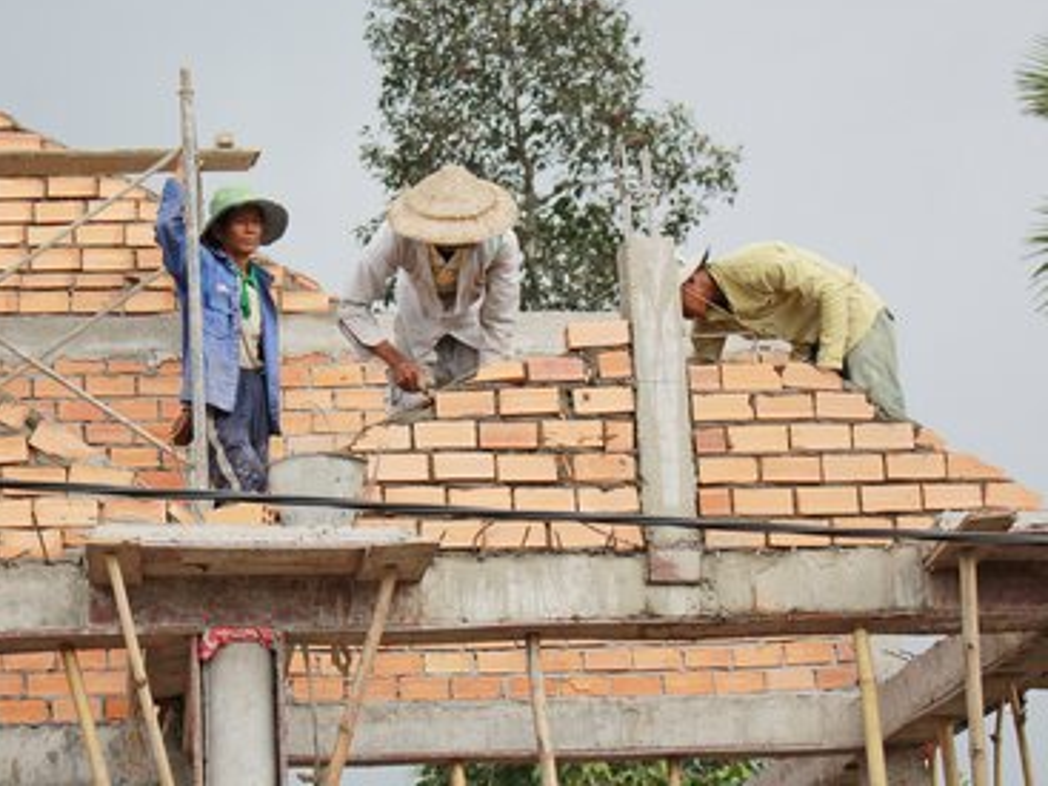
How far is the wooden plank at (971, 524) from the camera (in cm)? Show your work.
Edge pixels: (928, 569), (1014, 511)
Actual size ≈ 32.2 cm
Size in the image = √((1014 - 928)² + (569 - 511)²) = 104 px
Focal length ≈ 3610 px
Distance from the camera = focal length × actual size / size in the image = 3610 × 32.2 / 104 = 1117.7 cm
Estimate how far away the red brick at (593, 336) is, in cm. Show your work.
Edge pixels: (564, 336), (629, 332)
Actual size ≈ 21.3 cm
Size in the image = √((629 - 564)² + (336 - 332)²) = 65 px
Distance from the camera = focal length × actual size / size in the image = 3610 × 21.3 / 65 = 1183.0 cm
